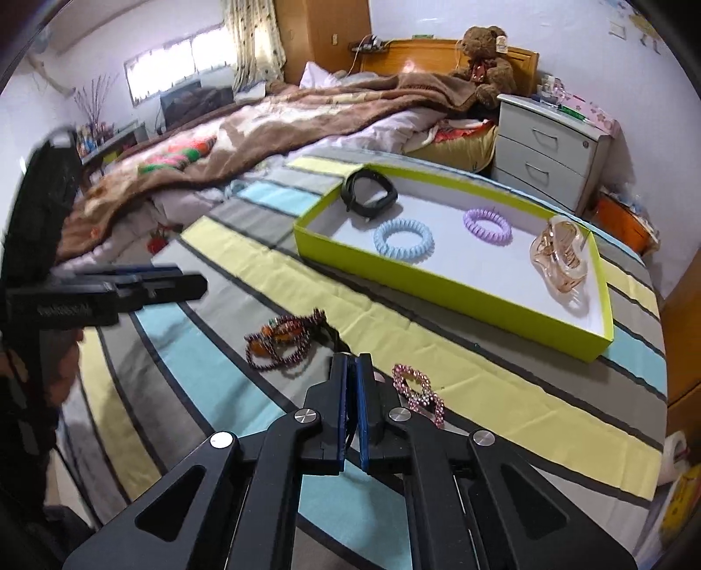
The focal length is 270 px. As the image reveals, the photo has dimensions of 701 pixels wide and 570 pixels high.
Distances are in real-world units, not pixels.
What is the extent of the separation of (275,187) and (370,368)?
1.070ft

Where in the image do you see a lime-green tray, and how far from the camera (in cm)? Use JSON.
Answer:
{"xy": [438, 285], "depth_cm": 17.9}

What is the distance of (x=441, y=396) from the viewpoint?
153 mm

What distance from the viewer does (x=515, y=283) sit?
0.201 m

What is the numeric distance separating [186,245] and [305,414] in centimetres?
29.6

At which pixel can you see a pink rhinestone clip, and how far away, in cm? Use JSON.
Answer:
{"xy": [419, 393], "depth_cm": 15.2}

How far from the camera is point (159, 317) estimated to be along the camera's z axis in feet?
0.704

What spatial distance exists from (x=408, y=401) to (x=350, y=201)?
0.621ft

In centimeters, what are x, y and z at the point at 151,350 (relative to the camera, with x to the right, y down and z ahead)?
(-17.6, 5.0, 19.0)

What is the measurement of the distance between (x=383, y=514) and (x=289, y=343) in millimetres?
130

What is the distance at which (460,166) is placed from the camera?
0.834 metres

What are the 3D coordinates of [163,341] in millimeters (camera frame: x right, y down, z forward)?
(-165, 42, 196)

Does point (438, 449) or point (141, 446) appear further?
point (141, 446)

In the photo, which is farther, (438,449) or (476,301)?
(476,301)

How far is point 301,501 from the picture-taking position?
11.8cm

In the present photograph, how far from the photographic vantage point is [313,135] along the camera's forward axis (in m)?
0.651

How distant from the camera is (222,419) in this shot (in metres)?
0.152

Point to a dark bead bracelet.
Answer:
(281, 342)

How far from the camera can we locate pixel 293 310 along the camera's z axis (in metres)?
0.208

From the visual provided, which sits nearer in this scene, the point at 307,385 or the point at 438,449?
the point at 438,449
